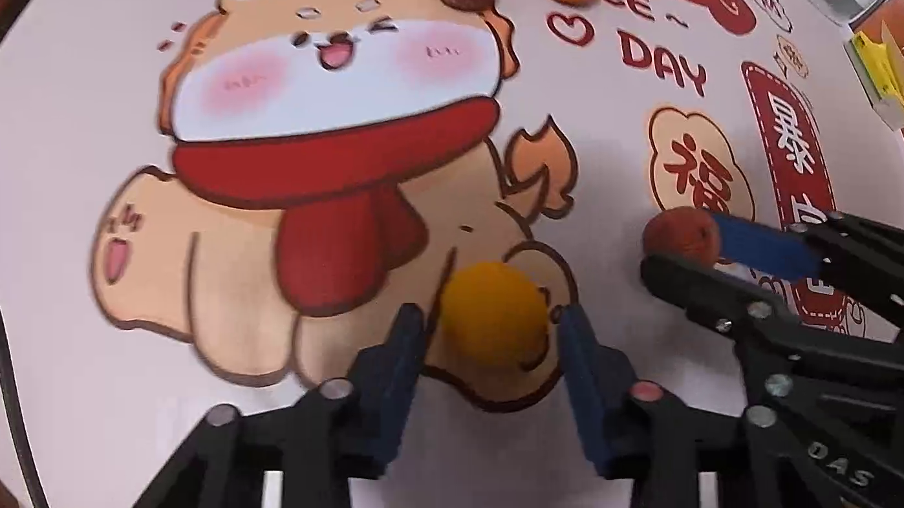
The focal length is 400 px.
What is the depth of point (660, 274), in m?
0.128
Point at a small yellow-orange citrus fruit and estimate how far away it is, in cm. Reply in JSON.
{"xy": [494, 317], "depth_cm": 11.5}
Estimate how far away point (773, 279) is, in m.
0.181
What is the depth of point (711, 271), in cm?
11.4
